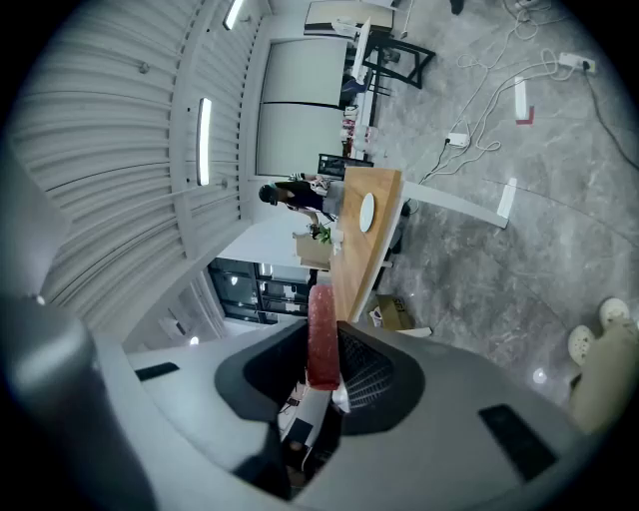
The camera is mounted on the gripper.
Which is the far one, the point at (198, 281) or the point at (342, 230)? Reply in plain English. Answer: That would be the point at (198, 281).
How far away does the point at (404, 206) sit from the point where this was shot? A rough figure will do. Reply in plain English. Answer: Around 1.5m.
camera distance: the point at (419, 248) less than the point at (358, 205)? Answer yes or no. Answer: No.
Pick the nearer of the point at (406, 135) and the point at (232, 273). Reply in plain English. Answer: It's the point at (406, 135).
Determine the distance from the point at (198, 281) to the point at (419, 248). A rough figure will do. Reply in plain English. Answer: About 6.2m, straight-line.
